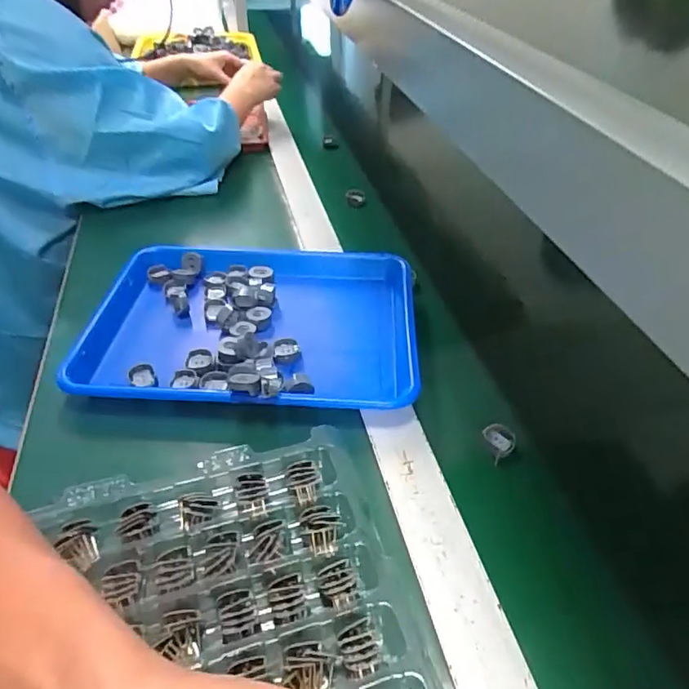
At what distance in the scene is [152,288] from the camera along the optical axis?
0.648 m

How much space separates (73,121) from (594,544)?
818 mm

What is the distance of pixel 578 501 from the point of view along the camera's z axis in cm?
51.9

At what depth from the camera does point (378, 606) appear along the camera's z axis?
1.139 feet

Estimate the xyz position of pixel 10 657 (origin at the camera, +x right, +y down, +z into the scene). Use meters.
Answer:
(-0.136, 0.127, 0.220)

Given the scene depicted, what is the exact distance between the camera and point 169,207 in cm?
82.2

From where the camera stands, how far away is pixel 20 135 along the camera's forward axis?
74.6 centimetres

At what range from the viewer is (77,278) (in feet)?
2.203

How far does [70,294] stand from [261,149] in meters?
0.465

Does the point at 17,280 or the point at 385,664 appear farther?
the point at 17,280

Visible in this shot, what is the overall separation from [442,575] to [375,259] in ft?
1.254

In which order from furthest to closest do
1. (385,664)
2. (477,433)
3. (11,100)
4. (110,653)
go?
(11,100) → (477,433) → (385,664) → (110,653)

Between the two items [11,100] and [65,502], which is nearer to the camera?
[65,502]

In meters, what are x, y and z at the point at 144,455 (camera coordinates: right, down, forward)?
(-0.176, 0.098, 0.474)

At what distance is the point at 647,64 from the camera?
106.3 cm

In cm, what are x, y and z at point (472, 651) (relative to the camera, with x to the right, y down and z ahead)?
(8.3, 20.0, 35.2)

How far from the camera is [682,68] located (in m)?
1.066

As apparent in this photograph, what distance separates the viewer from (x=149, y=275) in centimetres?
64.7

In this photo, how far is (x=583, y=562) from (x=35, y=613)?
0.472 metres

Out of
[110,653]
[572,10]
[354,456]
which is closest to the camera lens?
[110,653]

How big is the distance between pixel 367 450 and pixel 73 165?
2.020 feet

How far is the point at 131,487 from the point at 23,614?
18.1cm

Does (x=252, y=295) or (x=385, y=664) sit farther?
(x=252, y=295)
